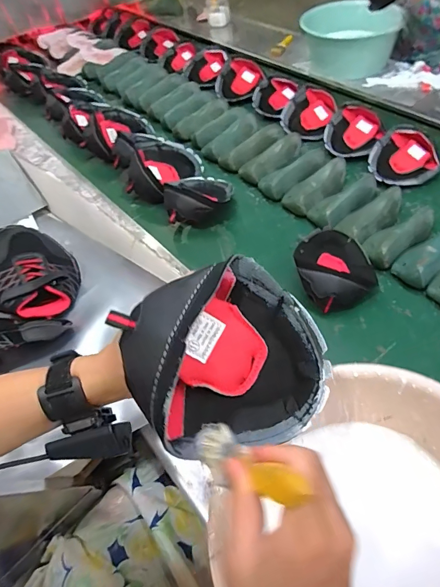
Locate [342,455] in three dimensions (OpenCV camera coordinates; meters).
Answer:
(0.158, 0.208, 0.447)

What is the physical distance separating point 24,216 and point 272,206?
1.803 feet

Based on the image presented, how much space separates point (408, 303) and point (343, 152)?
1.634 feet

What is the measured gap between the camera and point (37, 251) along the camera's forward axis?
0.71m

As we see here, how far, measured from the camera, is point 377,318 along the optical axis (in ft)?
2.09

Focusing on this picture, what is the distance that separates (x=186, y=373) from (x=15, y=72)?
159.9cm

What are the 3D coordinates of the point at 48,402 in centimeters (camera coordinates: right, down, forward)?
(-14.1, 9.3, 32.6)

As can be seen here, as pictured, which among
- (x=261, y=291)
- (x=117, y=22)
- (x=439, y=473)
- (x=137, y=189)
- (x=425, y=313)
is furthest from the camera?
(x=117, y=22)

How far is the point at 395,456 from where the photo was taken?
426 millimetres

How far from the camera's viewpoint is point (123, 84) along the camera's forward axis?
1.39 metres

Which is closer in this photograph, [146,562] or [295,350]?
[295,350]

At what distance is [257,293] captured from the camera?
31.4 cm

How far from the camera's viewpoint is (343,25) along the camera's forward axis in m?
1.34

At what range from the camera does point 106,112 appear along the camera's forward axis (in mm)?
1121

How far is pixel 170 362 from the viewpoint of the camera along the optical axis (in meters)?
0.27

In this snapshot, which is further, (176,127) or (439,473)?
(176,127)

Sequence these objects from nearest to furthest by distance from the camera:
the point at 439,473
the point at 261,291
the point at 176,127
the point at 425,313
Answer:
the point at 261,291 < the point at 439,473 < the point at 425,313 < the point at 176,127

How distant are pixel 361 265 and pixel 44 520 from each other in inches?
25.25

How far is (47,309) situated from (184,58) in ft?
3.85

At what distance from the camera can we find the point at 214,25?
1.72 metres

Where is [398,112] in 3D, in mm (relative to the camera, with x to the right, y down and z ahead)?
(519, -515, 1086)

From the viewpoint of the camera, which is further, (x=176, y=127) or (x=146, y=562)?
(x=176, y=127)

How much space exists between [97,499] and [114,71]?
1.41 m
